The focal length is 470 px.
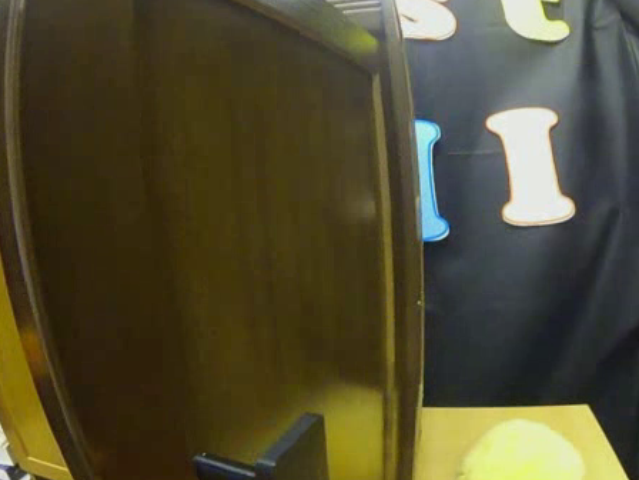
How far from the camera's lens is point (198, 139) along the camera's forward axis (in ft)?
0.515

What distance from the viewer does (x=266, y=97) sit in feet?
0.641

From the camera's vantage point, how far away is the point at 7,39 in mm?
93

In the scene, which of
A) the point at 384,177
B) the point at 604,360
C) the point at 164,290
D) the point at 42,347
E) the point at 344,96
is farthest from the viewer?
the point at 604,360

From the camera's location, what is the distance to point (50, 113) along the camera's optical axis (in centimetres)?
10.5

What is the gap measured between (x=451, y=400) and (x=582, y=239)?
579mm

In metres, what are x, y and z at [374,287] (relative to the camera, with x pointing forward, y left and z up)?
(0.316, -0.038, -0.037)

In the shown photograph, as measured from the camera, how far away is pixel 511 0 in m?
1.024

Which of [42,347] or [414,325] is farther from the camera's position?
[414,325]

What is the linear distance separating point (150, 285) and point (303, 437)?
7.1cm

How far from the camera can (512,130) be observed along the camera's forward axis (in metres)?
1.040

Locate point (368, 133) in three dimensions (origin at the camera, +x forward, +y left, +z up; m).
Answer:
(0.308, -0.034, 0.084)

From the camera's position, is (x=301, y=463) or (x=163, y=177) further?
(x=163, y=177)

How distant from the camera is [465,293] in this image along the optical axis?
1081 mm

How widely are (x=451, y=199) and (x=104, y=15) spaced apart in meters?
1.046

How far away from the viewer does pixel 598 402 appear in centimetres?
93.5

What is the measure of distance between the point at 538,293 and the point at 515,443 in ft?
1.994

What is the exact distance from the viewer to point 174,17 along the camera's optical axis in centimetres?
14.0

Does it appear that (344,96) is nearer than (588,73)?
Yes

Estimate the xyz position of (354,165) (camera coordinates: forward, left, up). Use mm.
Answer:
(284, -22, 54)

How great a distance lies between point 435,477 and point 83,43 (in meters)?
0.727

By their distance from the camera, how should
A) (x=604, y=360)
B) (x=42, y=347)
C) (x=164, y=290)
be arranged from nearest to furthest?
(x=42, y=347) → (x=164, y=290) → (x=604, y=360)

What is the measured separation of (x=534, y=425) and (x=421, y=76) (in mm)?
944
